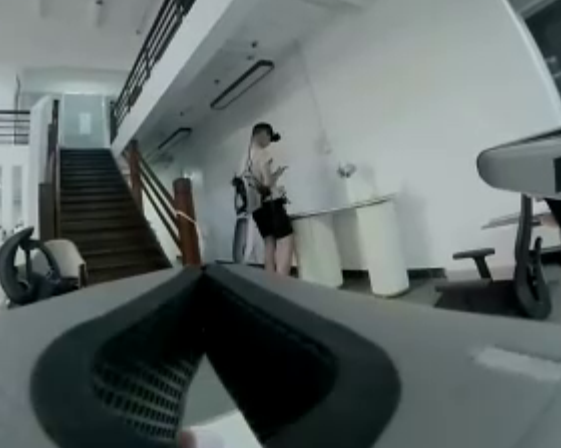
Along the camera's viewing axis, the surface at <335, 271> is 3.07 m out.
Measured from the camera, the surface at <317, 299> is 0.10 m away.
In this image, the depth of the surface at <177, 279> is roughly 0.10 m.
